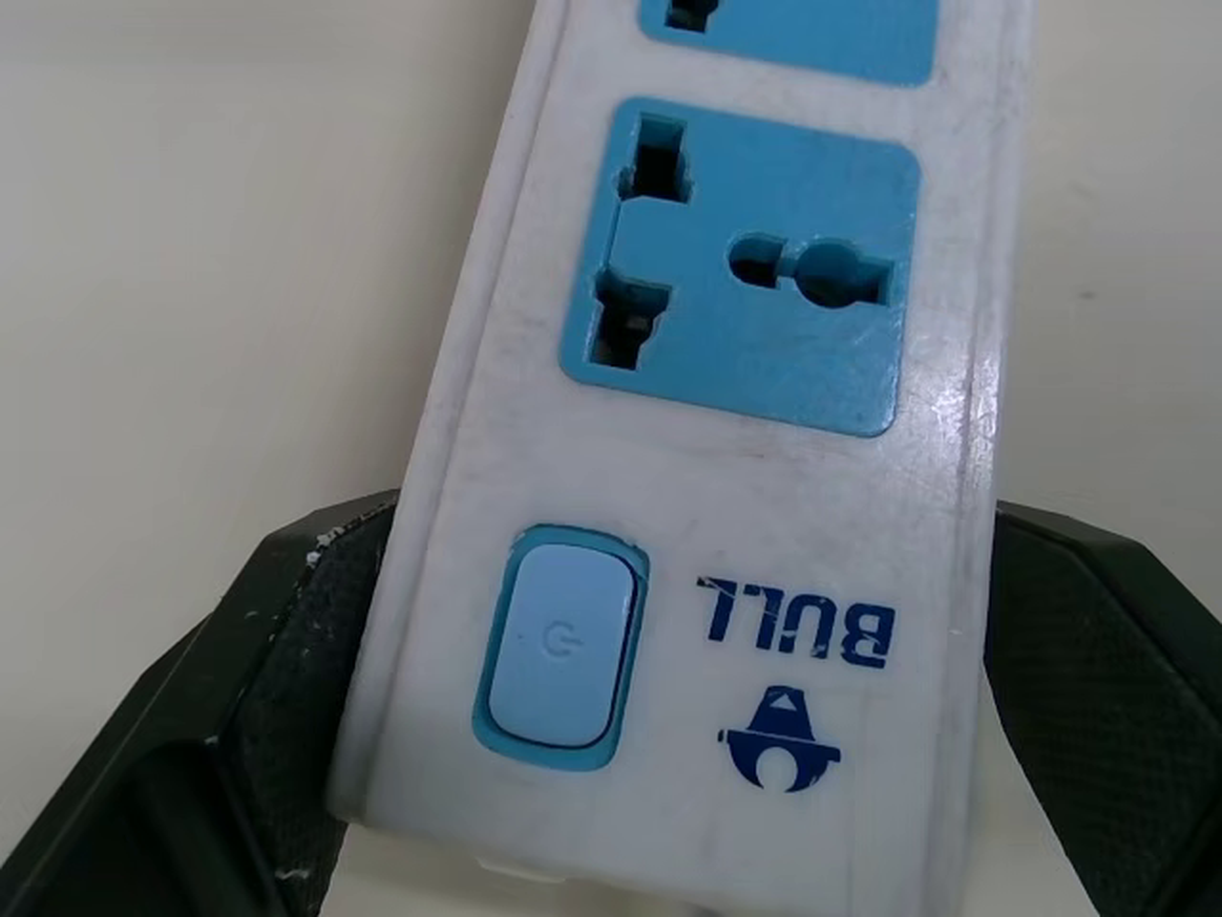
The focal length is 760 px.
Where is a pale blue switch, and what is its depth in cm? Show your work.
Position in the image: (569, 602)
Edge pixels: (543, 743), (582, 546)
Size in the image = sqrt((582 - 543)**2 + (743 - 546)**2) = 201 px
Actual size ~ 1.8 cm
Depth = focal length * actual size / size in the image = 760 * 1.8 / 201 = 6.8 cm
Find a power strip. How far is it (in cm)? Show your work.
Position in the image: (676, 631)
Edge pixels: (426, 414), (992, 464)
Size in the image = sqrt((992 - 426)**2 + (464 - 414)**2) = 568 px
Actual size ~ 5.7 cm
Depth = focal length * actual size / size in the image = 760 * 5.7 / 568 = 7.6 cm
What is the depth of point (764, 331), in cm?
7.8
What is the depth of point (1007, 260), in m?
0.080
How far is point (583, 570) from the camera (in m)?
0.072
